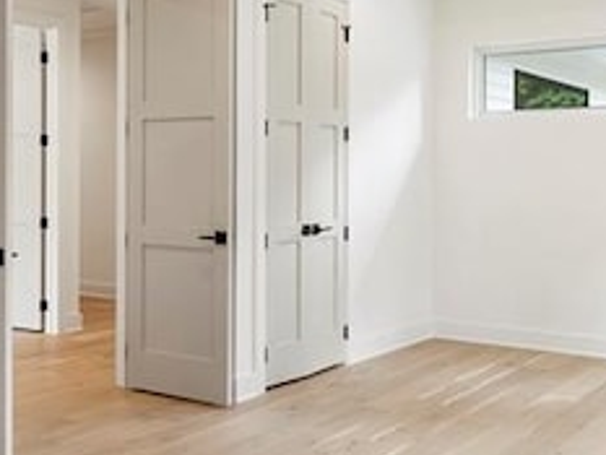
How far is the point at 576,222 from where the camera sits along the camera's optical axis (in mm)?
6660

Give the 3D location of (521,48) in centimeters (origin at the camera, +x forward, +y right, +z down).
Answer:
(686, 166, -137)

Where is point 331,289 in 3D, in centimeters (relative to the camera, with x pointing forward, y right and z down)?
(610, 19, 41)

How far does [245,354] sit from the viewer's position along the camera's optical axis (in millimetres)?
5336

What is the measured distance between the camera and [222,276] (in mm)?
5190

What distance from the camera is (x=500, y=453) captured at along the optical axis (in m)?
4.35

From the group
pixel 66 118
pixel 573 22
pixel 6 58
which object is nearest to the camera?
pixel 6 58

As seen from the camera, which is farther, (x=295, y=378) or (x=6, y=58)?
(x=295, y=378)

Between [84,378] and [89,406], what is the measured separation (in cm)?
77

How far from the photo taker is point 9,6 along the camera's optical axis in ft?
12.6

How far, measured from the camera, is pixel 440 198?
7295 millimetres

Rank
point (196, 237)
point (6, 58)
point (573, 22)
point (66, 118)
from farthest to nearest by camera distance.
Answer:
1. point (66, 118)
2. point (573, 22)
3. point (196, 237)
4. point (6, 58)

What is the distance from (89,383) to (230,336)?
3.82 feet

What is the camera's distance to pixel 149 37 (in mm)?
5431

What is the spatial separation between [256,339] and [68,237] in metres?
3.02

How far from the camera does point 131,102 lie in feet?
18.1

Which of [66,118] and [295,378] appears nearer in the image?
[295,378]

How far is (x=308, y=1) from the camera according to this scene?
5.69 metres

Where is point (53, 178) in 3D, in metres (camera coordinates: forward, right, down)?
(7.64, -2.12, -0.43)

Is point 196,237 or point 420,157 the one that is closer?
point 196,237

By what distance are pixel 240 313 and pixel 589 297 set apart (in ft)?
9.12

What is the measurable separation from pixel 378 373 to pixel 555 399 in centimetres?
119

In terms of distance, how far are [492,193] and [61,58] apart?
12.4 ft
